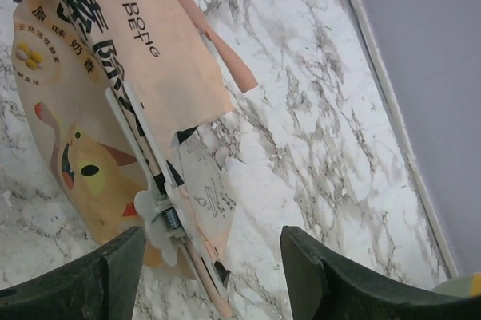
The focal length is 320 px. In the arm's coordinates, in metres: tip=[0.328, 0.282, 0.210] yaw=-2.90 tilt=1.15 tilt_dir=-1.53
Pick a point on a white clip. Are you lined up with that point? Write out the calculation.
White clip: at (157, 218)
Where the gripper would land if lowered straight down: (191, 237)
Error right in the picture ≈ -0.020 m
Error up in the picture ≈ 0.009 m
Picture right, in the arm's axes = (cos(yaw), sin(yaw)) = (cos(-2.90), sin(-2.90)) = (-0.971, -0.239)
Picture up, in the arm's axes = (-sin(yaw), cos(yaw)) = (0.239, -0.971)
Move = error right × picture right + error up × picture up = -0.020 × (-0.971, -0.239) + 0.009 × (0.239, -0.971) = (0.022, -0.004) m
Goal = tip + move = (0.328, 0.282) + (0.022, -0.004) = (0.350, 0.278) m
Distance to move = √(0.022² + (-0.004)²) = 0.022 m
Lined up (within 0.02 m)? 0.022 ≥ 0.02, so no
